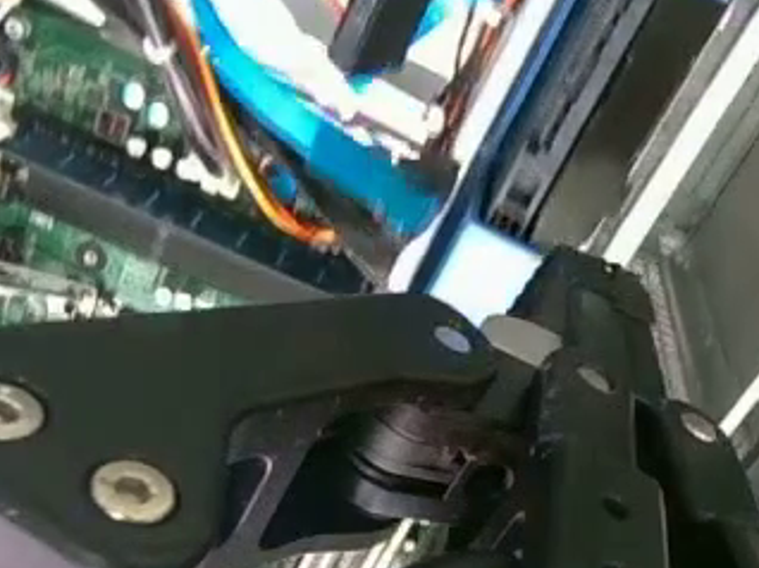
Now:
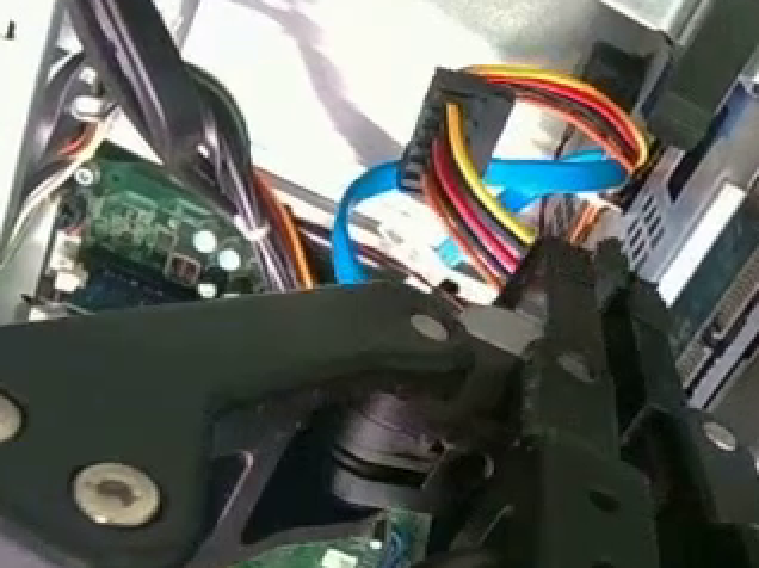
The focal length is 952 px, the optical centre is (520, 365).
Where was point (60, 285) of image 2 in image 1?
out of view
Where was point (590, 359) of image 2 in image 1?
moved
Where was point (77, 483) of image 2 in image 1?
on the gripper
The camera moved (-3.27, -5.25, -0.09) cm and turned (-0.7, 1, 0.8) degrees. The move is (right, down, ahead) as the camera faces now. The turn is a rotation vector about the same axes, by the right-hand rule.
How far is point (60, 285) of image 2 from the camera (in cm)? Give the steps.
In image 1: out of view, so can't triangulate
Depth ~ 30.9 cm
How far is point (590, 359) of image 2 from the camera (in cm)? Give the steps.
In image 1: it moved, so can't triangulate
Depth ~ 12.4 cm
